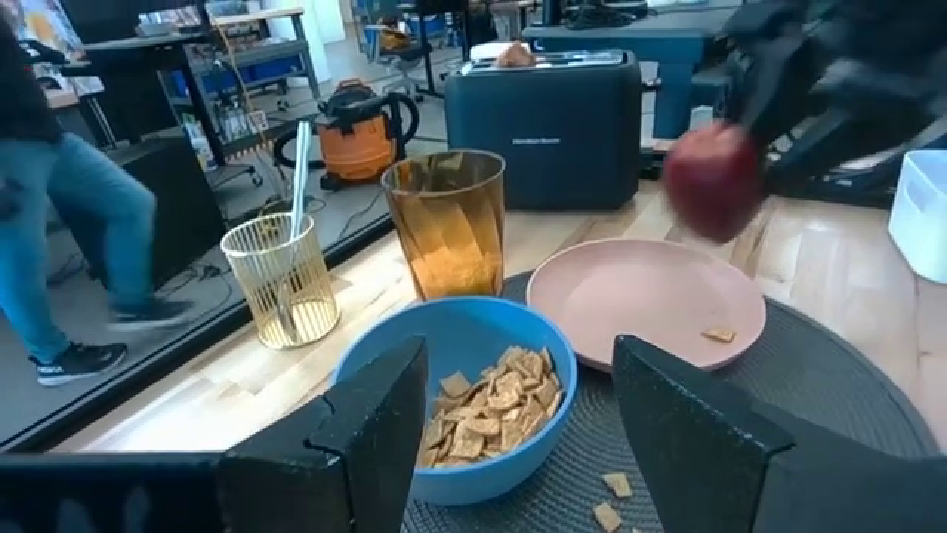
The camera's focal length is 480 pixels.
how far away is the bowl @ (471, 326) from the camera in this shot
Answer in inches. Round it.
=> The camera is 14 inches from the bowl @ (471, 326).
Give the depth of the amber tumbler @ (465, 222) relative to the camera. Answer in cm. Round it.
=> It's about 33 centimetres away.
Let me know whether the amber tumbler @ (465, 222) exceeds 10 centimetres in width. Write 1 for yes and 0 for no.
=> 0
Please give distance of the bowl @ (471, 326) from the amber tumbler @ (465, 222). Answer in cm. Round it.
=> I'd say 8 centimetres.
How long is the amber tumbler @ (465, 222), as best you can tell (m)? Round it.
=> Approximately 0.12 metres.
